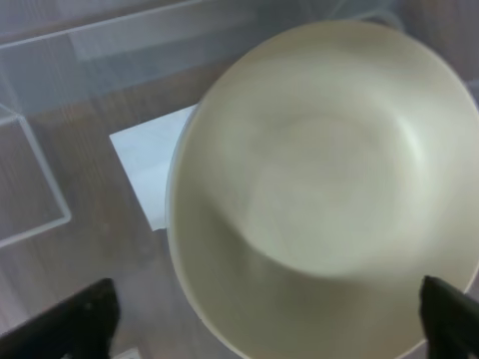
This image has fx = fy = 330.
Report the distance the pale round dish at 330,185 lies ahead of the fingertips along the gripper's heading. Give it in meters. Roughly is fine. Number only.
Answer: 0.14
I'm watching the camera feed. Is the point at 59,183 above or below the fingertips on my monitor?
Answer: above
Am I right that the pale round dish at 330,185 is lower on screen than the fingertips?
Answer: no
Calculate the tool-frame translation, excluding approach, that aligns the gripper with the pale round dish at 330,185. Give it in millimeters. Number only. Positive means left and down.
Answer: [-49, 32]
